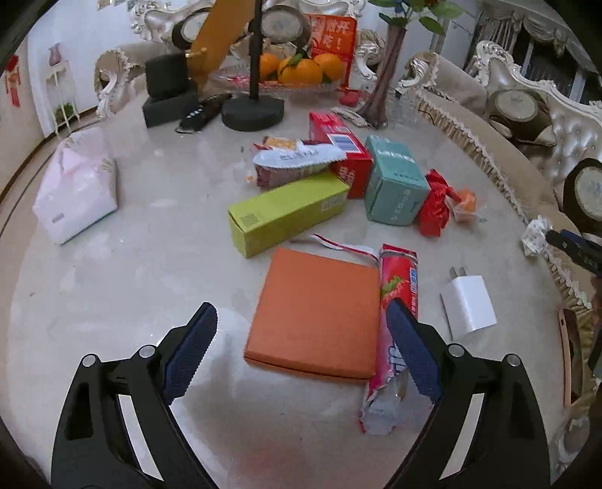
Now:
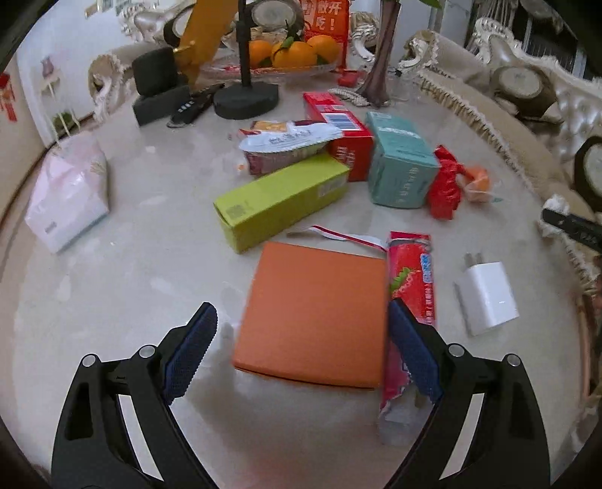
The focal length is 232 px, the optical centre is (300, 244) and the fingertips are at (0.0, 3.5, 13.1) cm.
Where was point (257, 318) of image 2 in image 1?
[267, 314]
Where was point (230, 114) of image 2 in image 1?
[238, 125]
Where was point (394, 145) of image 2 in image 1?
[391, 169]
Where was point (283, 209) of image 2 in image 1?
[289, 220]
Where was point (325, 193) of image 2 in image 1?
[327, 208]
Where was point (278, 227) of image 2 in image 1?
[284, 236]
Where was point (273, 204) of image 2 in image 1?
[282, 215]
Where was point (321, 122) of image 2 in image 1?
[327, 143]
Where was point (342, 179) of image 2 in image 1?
[343, 196]
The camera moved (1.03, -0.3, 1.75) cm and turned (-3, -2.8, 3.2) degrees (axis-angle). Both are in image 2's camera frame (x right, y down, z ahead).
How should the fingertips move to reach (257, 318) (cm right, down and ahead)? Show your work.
Same point in image 1: (267, 314)
Lens distortion: small
Corrected for the turn = (267, 314) rotated by (3, 2.8, -3.2) degrees = (282, 302)
Shift in x = 282 - 257 = 25 px
Pixels from centre = 282 - 300 = -18 px
Depth = (focal length * move right - pixels from centre * move ahead) / shift = (232 * 1.03 - (-18) * 1.75) / 25 = (238.96 - (-31.5)) / 25 = 270.46 / 25 = 10.8 cm
Right of the camera ≈ -2.1 cm
Down from the camera ≈ 3.6 cm
Offset = (right, down, depth) - fingertips = (-2.1, 3.6, 10.8) - (0.0, 3.5, 13.1) = (-2.1, 0.1, -2.3) cm
If I closed now, would that point be between the fingertips? maybe
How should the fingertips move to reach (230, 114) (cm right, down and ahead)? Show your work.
Same point in image 1: (238, 125)
Lens distortion: too large to triangulate
Estimated depth ≈ 26.1 cm
Right of the camera ≈ -9.2 cm
Down from the camera ≈ -17.1 cm
Offset = (right, down, depth) - fingertips = (-9.2, -17.1, 26.1) - (0.0, 3.5, 13.1) = (-9.2, -20.6, 13.0) cm
If I closed now, would that point be between the fingertips? no
